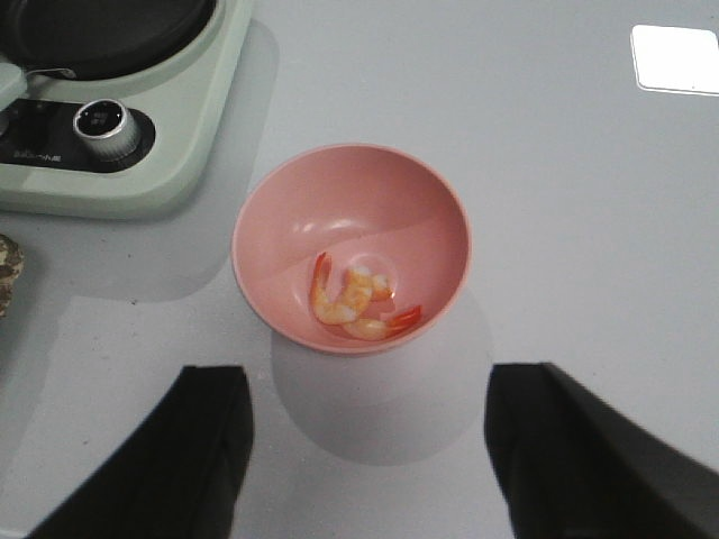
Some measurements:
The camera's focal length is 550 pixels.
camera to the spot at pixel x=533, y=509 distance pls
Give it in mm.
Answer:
89mm
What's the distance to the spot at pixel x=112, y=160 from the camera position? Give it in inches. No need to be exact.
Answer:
13in
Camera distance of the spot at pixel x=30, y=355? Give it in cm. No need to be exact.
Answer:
34cm
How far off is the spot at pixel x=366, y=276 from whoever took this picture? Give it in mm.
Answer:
334mm
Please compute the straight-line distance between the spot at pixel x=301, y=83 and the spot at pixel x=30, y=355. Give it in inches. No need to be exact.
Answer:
11in
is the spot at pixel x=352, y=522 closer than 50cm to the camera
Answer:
Yes
